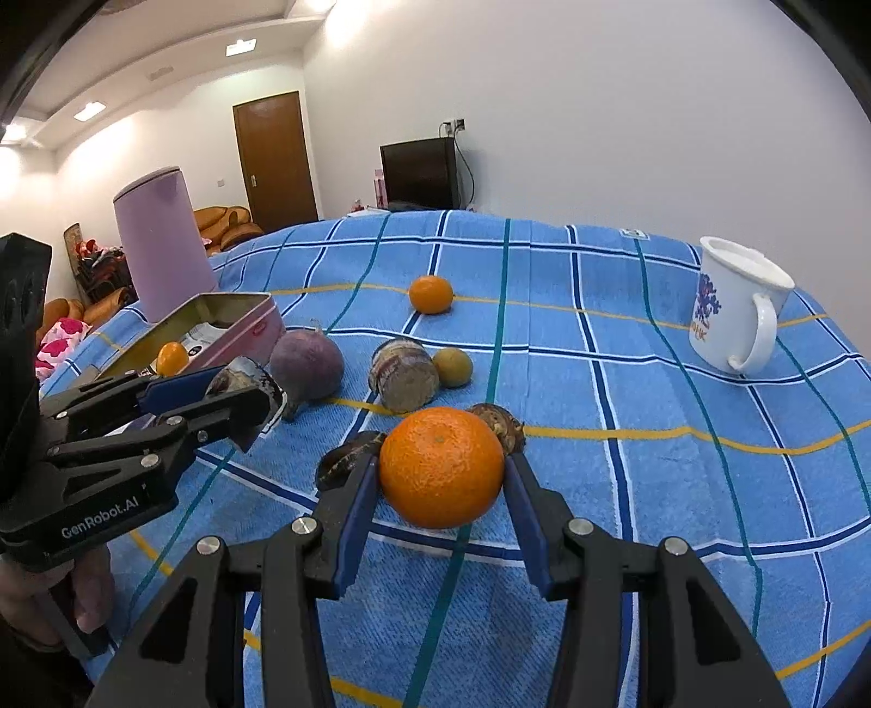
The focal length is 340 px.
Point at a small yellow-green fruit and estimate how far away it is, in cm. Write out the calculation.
Pixel: (452, 362)
Endpoints: (447, 347), (461, 385)
Size in pixels = √((461 - 447)² + (385 - 347)²) = 40 px
True size ≈ 2.6 cm
Distance from the camera = focal length · true size / size in pixels = 340 · 2.6 / 40 = 22.1 cm
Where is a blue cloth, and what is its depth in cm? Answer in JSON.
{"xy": [654, 443], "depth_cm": 16.2}
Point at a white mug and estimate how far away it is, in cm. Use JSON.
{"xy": [724, 330], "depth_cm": 19.8}
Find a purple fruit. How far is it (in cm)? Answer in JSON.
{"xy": [306, 365], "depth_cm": 20.2}
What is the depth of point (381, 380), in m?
0.194
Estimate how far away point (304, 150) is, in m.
3.369
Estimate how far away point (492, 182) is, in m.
1.503
